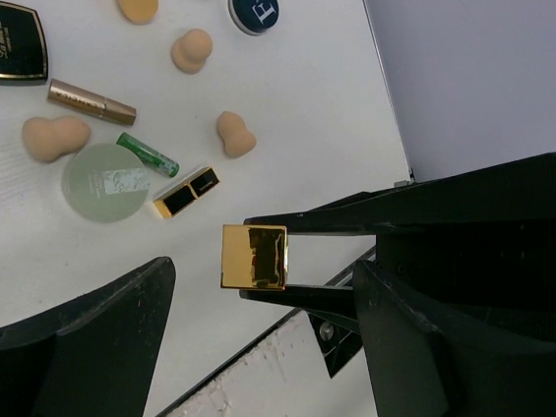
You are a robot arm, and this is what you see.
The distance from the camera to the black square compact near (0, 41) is 13 in.
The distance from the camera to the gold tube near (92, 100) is 15 in.
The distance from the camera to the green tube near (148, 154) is 16 in.
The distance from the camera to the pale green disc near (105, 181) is 14 in.
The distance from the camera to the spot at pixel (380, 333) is 4 in.
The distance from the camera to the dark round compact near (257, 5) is 19 in.
